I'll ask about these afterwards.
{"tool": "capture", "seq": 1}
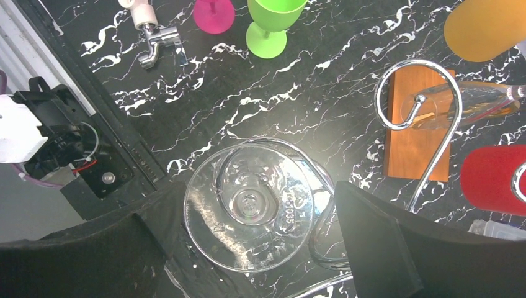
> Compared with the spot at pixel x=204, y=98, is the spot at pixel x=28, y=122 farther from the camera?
no
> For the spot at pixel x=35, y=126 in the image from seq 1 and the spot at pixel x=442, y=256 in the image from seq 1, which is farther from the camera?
spot at pixel x=35, y=126 in the image from seq 1
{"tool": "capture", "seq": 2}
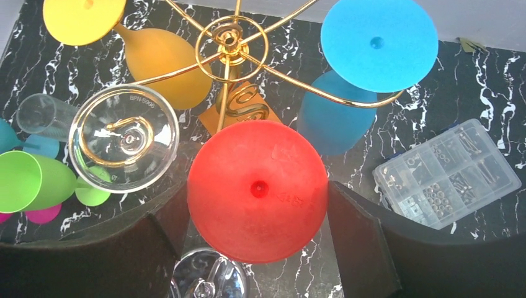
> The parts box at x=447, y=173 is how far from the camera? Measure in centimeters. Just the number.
45.6
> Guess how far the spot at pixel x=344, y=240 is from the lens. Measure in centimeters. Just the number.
11.5
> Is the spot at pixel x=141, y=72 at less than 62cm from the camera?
yes
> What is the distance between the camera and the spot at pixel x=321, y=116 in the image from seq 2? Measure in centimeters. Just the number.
25.8
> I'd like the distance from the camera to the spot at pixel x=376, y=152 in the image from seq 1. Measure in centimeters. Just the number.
50.6
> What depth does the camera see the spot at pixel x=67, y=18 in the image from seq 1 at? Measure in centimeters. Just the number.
46.0
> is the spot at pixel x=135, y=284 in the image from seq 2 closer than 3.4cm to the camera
no
